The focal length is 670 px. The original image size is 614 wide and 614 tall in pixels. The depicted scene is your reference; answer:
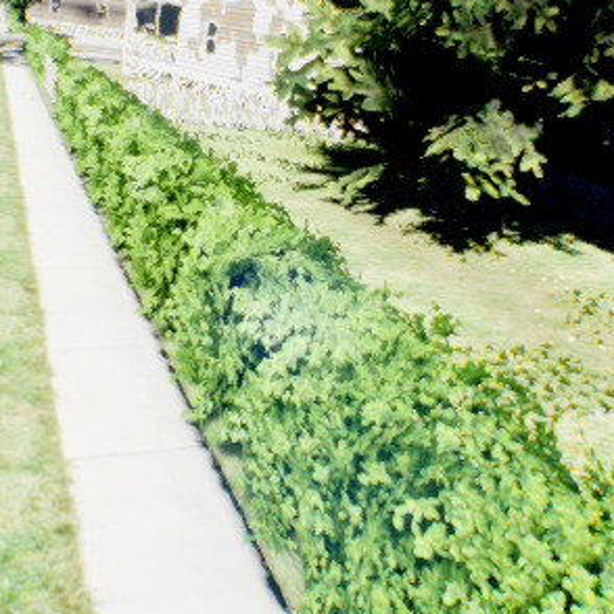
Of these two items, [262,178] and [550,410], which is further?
[262,178]

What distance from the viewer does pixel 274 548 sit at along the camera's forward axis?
4.90m

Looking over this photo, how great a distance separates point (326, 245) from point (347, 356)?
216cm

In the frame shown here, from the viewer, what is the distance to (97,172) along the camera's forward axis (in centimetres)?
1161

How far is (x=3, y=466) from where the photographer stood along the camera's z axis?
5132 millimetres

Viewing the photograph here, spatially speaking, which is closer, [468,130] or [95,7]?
[468,130]

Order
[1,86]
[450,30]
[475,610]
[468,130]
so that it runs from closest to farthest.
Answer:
[475,610] → [450,30] → [468,130] → [1,86]

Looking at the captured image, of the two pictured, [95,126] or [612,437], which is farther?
[95,126]

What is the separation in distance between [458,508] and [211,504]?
2621 millimetres

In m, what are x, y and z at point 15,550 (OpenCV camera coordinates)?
(-1.88, 1.51, 4.48)

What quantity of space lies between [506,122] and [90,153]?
7706 millimetres

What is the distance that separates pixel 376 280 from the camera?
10.6 meters

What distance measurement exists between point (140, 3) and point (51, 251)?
68868mm

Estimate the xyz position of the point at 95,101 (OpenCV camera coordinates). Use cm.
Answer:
(-396, -385, 1168)

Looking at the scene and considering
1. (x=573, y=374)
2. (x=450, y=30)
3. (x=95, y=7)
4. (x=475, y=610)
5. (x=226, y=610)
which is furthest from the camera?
(x=95, y=7)

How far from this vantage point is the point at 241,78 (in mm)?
28132

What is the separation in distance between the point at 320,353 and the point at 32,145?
13.2 m

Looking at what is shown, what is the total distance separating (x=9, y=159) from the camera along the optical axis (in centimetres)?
1333

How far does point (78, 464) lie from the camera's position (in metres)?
5.33

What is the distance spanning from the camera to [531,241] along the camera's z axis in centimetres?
1446

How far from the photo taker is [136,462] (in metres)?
5.49

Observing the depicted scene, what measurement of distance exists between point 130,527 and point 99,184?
321 inches

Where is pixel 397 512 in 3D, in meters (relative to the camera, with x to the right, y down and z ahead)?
(0.37, 0.83, 3.06)
